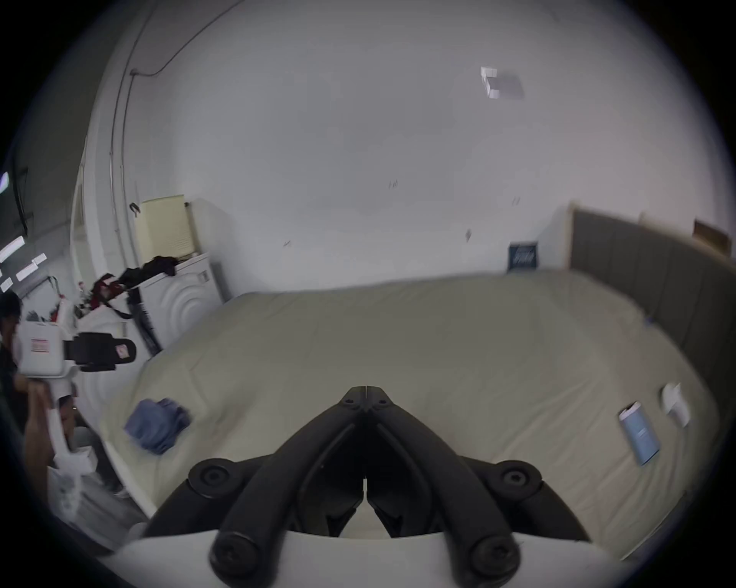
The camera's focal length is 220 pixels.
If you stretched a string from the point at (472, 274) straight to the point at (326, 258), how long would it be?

Estimated: 30.5 in.

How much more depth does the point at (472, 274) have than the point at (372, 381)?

Something like 21.8 in.

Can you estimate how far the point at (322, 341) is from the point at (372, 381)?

I'd say 9.6 in.

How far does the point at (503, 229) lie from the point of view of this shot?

Roughly 35.8 in from the viewpoint.

